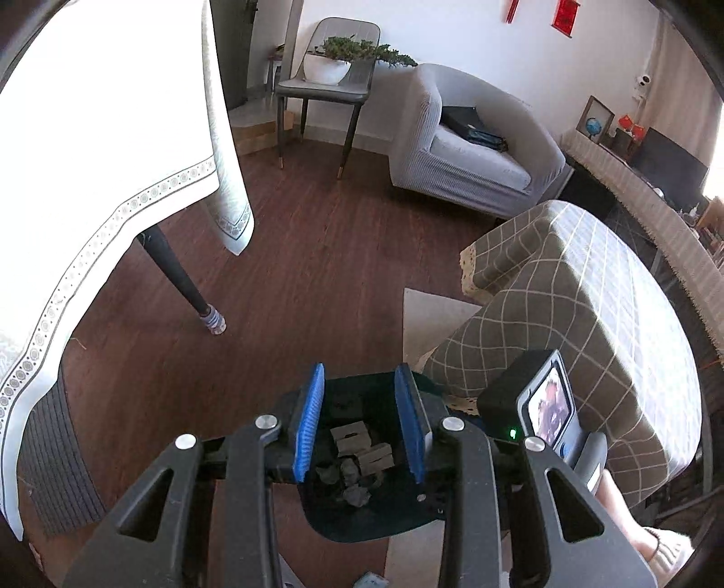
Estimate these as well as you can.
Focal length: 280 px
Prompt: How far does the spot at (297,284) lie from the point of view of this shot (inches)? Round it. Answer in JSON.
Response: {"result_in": 32}

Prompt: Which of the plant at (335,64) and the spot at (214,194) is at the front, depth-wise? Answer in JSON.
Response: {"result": "spot at (214,194)"}

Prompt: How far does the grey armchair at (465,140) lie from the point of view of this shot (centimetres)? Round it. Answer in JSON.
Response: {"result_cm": 100}

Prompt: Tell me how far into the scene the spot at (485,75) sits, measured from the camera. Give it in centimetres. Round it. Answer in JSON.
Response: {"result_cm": 106}

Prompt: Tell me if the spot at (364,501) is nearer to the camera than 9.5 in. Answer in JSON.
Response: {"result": false}

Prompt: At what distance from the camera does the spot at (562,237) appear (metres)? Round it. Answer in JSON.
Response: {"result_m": 0.26}

